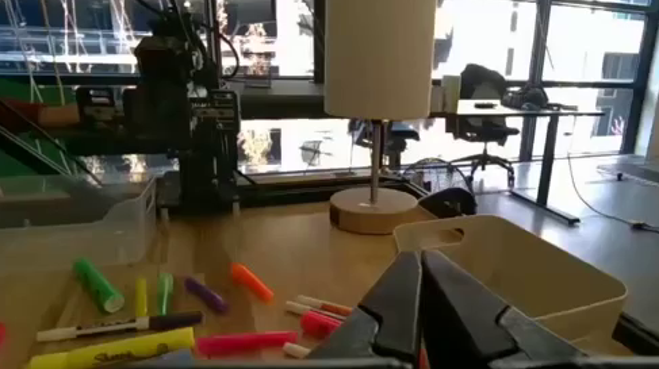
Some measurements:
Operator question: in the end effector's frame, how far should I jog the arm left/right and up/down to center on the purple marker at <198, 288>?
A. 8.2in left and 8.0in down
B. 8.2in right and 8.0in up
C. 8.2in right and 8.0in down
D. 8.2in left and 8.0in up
A
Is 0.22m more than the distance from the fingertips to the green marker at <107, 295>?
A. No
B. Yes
A
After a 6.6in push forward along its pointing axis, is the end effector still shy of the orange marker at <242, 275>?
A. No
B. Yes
B
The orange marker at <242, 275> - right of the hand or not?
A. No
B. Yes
A
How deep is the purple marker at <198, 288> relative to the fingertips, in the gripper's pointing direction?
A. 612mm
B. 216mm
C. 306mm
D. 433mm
C
